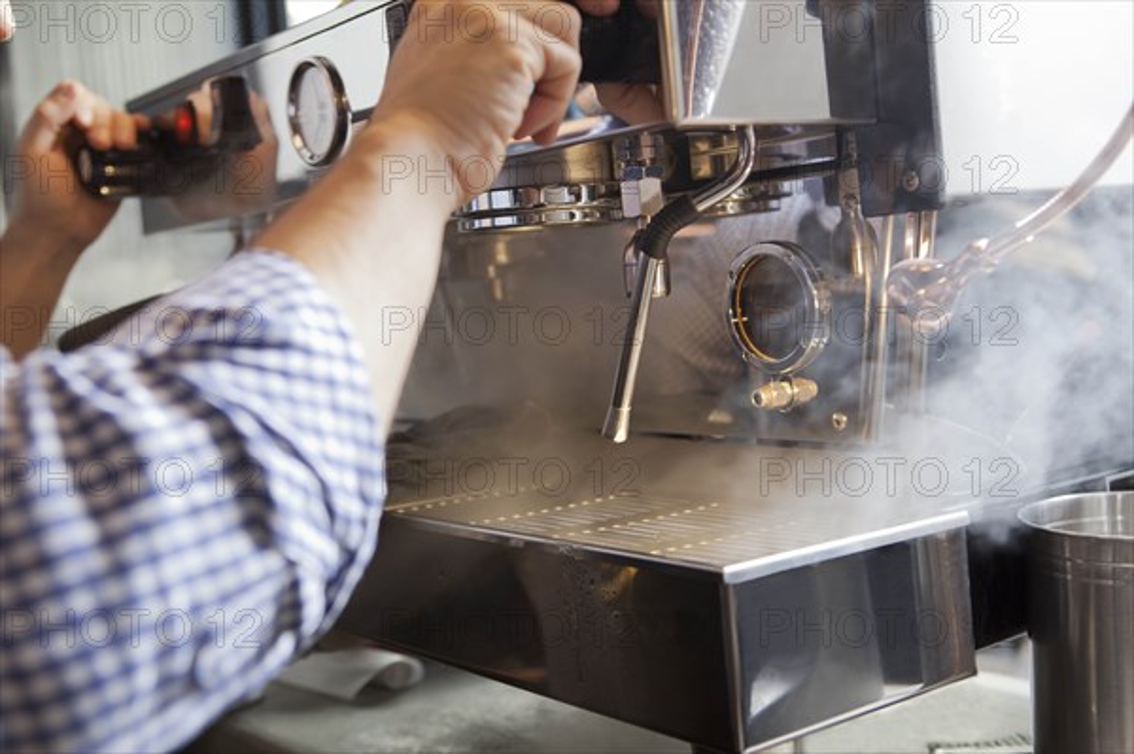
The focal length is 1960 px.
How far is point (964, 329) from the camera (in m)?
1.279
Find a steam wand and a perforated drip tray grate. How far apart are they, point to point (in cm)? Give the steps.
Steam wand: at (649, 274), depth ≈ 115.6 cm
Perforated drip tray grate: at (688, 524), depth ≈ 116.0 cm
Gap across the image ≈ 14.9 cm
Depth gap = 116.0 - 115.6 = 0.4 cm
Distance = sqrt(gap across the image^2 + depth gap^2) = sqrt(14.9^2 + 0.4^2) = 14.9 cm
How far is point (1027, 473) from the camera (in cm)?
122.3
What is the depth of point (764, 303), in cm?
120.8
